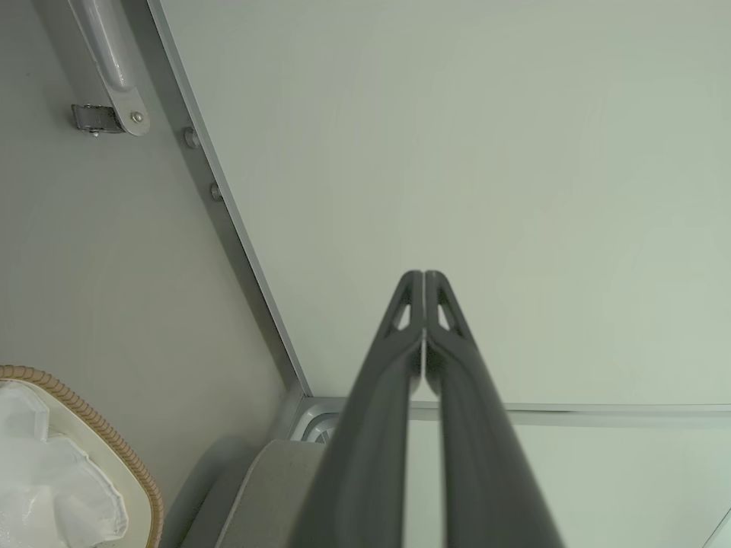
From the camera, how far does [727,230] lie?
0.490 meters

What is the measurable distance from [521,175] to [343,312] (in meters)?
0.436

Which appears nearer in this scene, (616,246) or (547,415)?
(616,246)

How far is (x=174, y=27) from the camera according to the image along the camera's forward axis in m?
0.547

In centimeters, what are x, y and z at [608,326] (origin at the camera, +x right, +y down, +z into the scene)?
(45.8, 10.0, 65.2)

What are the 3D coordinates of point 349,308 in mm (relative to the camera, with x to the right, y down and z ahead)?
(-29, 70, 773)

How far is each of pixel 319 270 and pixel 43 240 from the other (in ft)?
1.301

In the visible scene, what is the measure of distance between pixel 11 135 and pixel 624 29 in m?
0.731

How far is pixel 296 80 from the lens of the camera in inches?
21.49

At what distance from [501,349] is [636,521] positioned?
0.800 meters

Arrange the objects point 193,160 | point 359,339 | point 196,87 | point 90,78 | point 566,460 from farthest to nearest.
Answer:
point 566,460, point 359,339, point 193,160, point 196,87, point 90,78

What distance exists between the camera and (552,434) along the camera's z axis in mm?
862

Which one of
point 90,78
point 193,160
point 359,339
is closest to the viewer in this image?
point 90,78

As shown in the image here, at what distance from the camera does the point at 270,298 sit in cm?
80.9

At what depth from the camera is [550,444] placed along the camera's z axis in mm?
878

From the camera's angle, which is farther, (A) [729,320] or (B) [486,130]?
(A) [729,320]

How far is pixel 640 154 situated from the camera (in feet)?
1.551

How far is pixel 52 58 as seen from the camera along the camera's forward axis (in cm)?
48.0

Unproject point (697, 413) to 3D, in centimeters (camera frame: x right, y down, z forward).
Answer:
(73.2, 31.3, 72.8)

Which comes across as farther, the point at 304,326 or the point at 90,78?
the point at 304,326

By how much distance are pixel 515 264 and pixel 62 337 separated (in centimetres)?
66.0

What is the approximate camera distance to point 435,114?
1.715ft

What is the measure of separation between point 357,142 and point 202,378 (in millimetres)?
513
